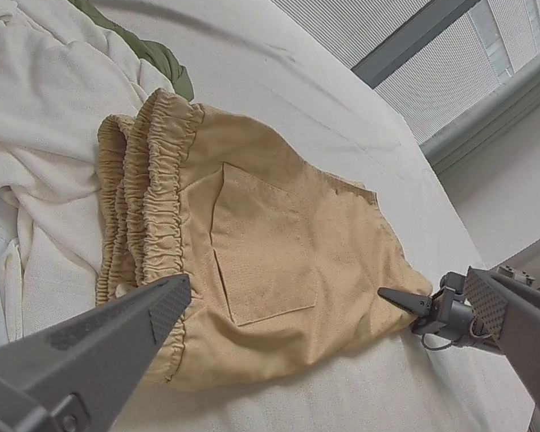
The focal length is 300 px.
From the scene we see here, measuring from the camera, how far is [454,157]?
69.63 inches

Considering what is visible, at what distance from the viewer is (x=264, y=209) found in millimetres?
281

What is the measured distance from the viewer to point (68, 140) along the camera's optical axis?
6.28 inches

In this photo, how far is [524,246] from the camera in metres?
1.511

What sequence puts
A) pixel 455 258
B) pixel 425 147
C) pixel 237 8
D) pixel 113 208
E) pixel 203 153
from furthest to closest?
pixel 425 147 > pixel 455 258 > pixel 237 8 > pixel 203 153 > pixel 113 208

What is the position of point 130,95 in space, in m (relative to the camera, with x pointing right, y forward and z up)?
(-0.114, 0.214, 0.089)

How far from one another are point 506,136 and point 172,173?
89.99 inches

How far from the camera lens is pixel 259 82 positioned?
1.537ft

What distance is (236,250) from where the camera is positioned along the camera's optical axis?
233 millimetres

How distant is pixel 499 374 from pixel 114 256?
2.593 ft

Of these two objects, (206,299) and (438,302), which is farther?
(438,302)

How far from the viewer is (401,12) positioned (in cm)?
108.0

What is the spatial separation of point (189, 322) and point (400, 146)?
104.6cm

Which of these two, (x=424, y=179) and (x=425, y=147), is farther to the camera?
(x=425, y=147)

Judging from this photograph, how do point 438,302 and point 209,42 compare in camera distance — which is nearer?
point 438,302

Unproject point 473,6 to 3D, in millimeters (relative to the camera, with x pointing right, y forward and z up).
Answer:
(944, 925, 935)

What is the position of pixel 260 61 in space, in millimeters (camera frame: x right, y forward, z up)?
(-25, 512, 291)

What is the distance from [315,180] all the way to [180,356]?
0.949 feet

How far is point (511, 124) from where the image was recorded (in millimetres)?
1548

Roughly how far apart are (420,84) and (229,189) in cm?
154.8

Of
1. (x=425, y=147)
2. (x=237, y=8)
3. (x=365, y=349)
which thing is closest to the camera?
(x=365, y=349)

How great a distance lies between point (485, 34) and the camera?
107.1cm

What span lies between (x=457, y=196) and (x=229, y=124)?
2.164m
